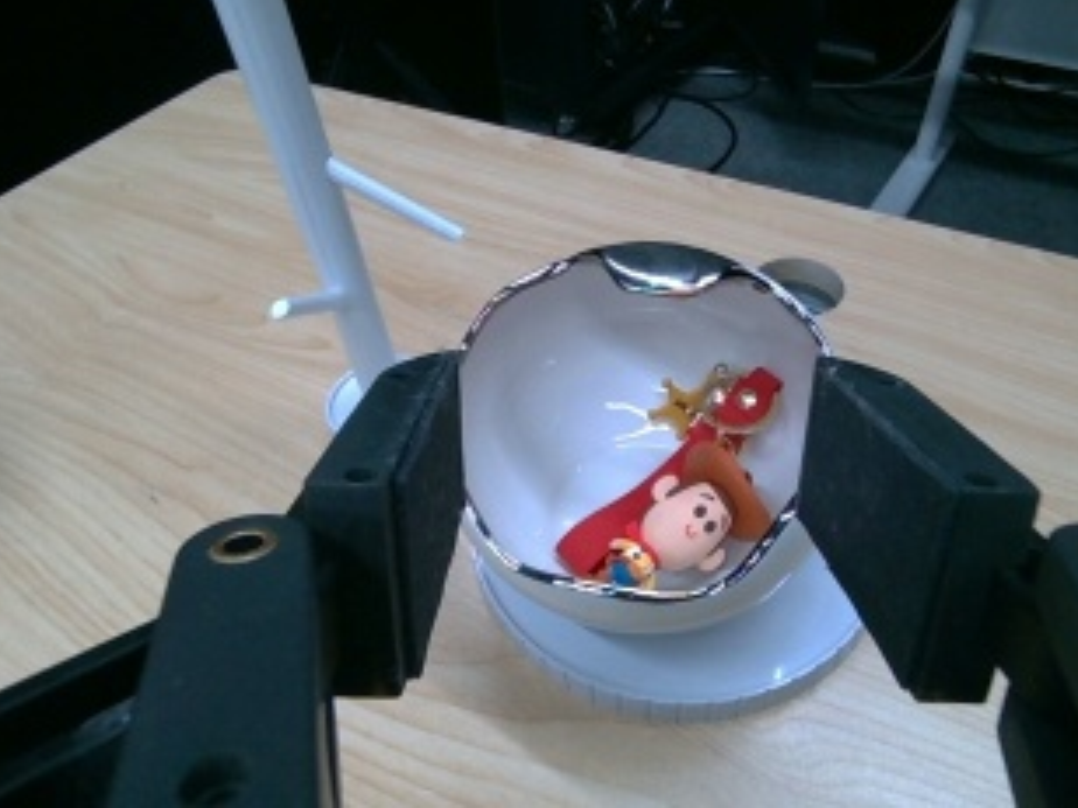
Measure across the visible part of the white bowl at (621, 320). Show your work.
True size ≈ 12.4 cm
Edges: (645, 243), (645, 631)
Size in the image = 631 - 243 = 388 px
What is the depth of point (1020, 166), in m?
1.596
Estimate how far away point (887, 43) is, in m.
1.856
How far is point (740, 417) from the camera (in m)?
0.292
